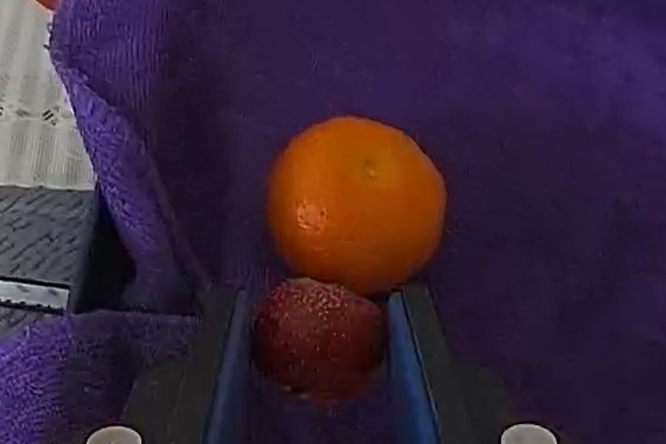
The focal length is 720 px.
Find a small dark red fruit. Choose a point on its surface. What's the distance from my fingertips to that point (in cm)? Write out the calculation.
Where the fingertips would meet: pixel (315, 312), depth ≈ 13.1 cm
Small dark red fruit: pixel (318, 338), depth ≈ 11.7 cm
Forward = object depth − fingertip depth = 11.7 − 13.1 = -1.4 cm
Right of the fingertips ≈ 0.1 cm
Down from the fingertips ≈ 0.1 cm
Straight-line distance = √(forward² + right² + down²) = √((-1.4)² + 0.1² + 0.1²) = 1.4 cm
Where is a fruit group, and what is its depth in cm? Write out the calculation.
Position in the image: (358, 201)
Edge pixels: (269, 175), (441, 232)
Size in the image = √((441 − 269)² + (232 − 175)²) = 181 px
Physical size ≈ 3.9 cm
Distance from the camera = focal length × physical size ÷ size in the image = 720 × 3.9 ÷ 181 = 15.5 cm
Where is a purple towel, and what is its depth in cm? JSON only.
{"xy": [643, 127], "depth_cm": 21.6}
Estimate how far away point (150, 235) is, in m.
0.13
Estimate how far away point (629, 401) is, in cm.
16.1
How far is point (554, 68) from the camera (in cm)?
22.3
